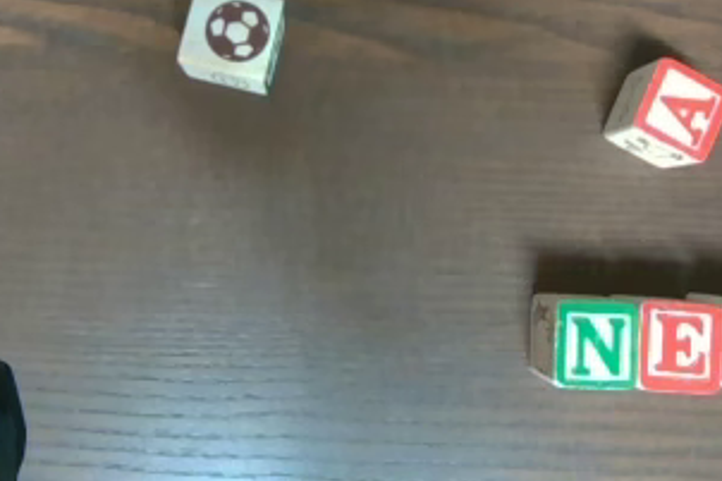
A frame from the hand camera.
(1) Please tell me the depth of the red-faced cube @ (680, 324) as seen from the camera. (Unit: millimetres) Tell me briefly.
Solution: From the viewpoint of this photo, the red-faced cube @ (680, 324) is 271 millimetres away.
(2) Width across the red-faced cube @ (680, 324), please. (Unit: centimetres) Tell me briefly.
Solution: For the red-faced cube @ (680, 324), the width is 2.6 centimetres.
